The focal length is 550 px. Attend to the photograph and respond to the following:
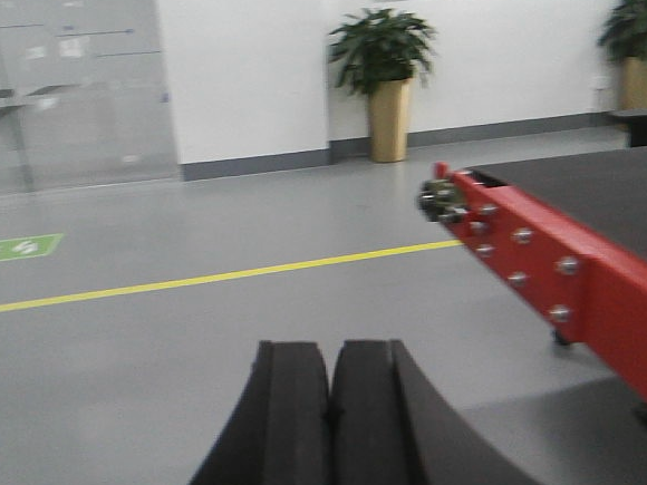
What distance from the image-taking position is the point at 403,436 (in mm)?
100

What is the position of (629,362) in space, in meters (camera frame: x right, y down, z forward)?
(0.297, 0.117, 0.542)

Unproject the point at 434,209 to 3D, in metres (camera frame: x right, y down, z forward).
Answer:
(0.178, -0.054, 0.888)

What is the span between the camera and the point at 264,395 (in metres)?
0.11

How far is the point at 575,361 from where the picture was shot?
1.299 feet

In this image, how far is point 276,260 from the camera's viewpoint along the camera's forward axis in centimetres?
245.0

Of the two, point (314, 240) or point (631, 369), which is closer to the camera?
point (631, 369)

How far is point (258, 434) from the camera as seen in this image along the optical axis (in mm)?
100

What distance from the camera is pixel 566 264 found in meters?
0.62

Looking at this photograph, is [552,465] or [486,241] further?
[486,241]

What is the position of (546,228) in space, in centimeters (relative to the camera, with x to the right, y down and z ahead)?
(26.9, -1.8, 67.2)

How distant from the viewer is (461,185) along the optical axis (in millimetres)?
871

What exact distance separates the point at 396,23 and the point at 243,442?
3.17 metres

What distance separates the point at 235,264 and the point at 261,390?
7.608 ft

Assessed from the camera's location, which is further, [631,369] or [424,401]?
[631,369]

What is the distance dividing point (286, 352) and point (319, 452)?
1.13 inches

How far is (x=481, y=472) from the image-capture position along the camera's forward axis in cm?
8.7

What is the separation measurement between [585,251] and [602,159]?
0.41 meters

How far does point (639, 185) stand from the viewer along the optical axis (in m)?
0.82

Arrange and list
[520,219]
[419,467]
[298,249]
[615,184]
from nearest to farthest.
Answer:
[419,467], [520,219], [615,184], [298,249]

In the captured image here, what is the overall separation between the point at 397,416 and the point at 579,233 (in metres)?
0.61

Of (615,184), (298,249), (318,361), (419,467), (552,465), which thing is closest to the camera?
(419,467)

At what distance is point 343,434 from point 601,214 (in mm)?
698
